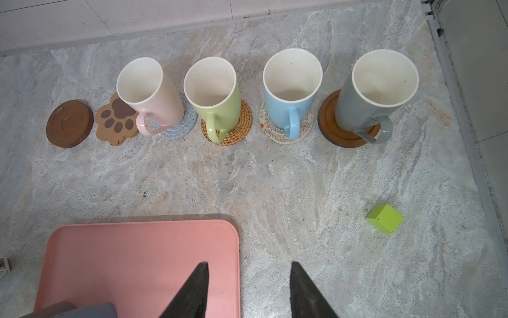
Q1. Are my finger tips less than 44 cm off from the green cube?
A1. Yes.

